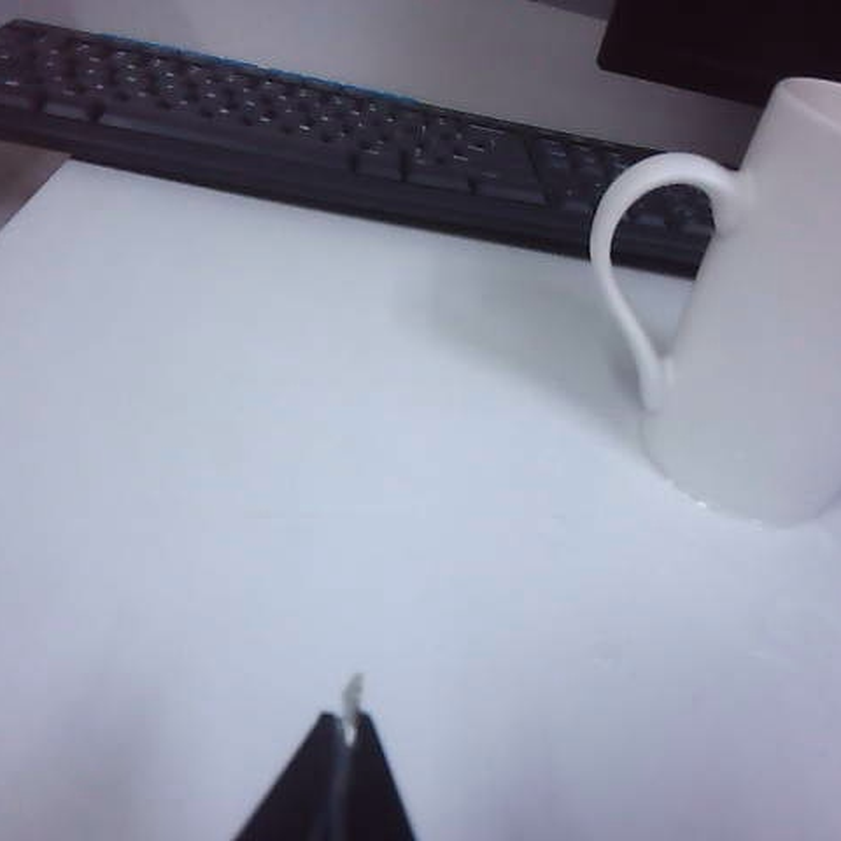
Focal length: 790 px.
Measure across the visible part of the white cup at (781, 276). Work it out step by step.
Physical size ~ 13.8 cm
Endpoints: (781, 83), (781, 522)
Size in pixels = 522 - 83 = 439 px
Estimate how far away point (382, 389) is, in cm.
28.1
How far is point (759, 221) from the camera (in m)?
0.229
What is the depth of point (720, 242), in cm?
24.6
